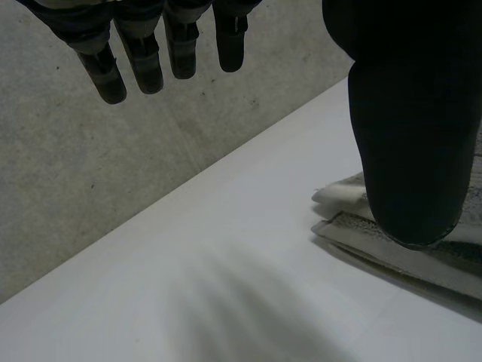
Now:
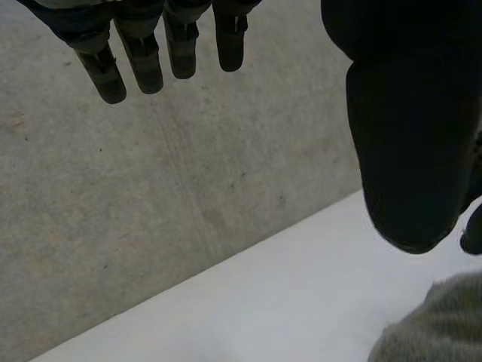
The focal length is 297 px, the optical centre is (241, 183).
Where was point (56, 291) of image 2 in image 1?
[50, 214]
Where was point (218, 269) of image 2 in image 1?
[202, 176]
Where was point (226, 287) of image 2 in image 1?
[211, 187]
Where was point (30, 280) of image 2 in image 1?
[21, 207]
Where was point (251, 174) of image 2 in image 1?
[221, 80]
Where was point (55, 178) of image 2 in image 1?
[16, 102]
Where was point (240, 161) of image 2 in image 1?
[208, 66]
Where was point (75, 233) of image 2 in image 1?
[54, 157]
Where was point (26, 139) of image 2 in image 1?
out of view
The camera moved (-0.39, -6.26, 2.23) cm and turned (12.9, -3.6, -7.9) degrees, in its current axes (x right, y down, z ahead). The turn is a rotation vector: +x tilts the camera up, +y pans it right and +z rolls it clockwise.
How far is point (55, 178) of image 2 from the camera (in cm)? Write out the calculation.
Same point in image 1: (16, 102)
Lens distortion: small
With the camera's turn undone = (16, 102) rotated by (-12.9, 3.6, 7.9) degrees = (60, 146)
Disparity in y = 146 − 178 = -32 px
Pixels from centre = 146 − 183 = -37 px
Depth = (focal length × move down − pixels from centre × move ahead) ÷ disparity = (297 × (-6.26) − (-37) × 2.23) ÷ (-32) = (-1859.22 − (-82.51)) ÷ (-32) = -1776.71 ÷ (-32) = 55.5 cm
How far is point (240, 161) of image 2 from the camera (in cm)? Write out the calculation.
Same point in image 1: (208, 66)
Lens distortion: small
With the camera's turn undone = (208, 66) rotated by (-12.9, 3.6, 7.9) degrees = (239, 136)
Disparity in y = 136 − 161 = -25 px
Pixels from centre = 136 − 183 = -47 px
Depth = (focal length × move down − pixels from centre × move ahead) ÷ disparity = (297 × (-6.26) − (-47) × 2.23) ÷ (-25) = (-1859.22 − (-104.81)) ÷ (-25) = -1754.41 ÷ (-25) = 70.2 cm
